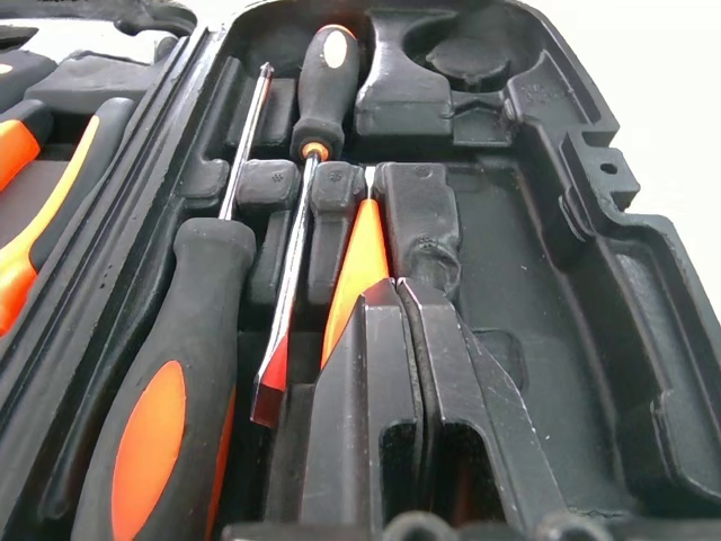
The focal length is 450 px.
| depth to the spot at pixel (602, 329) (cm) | 11.2 |
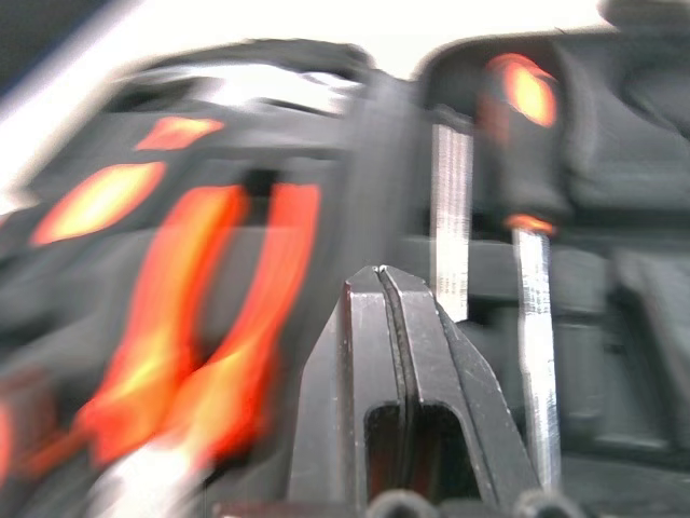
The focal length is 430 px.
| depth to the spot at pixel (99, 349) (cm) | 12.1 |
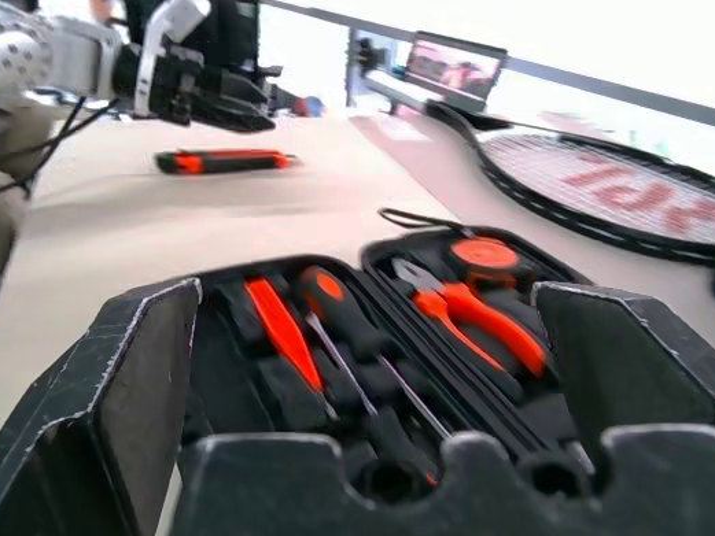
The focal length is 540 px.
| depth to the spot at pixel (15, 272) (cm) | 37.4 |
